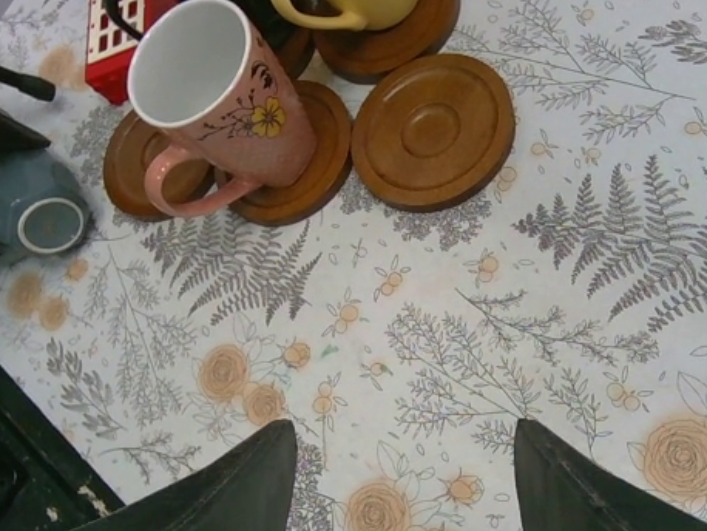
Which way should the camera pan to push the grey-blue cup further from the centre of the view, left or right? Format: JSON -> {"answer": "right"}
In the camera image, which side of the grey-blue cup, left or right, is the one nearer the gripper? Format: JSON -> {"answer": "right"}
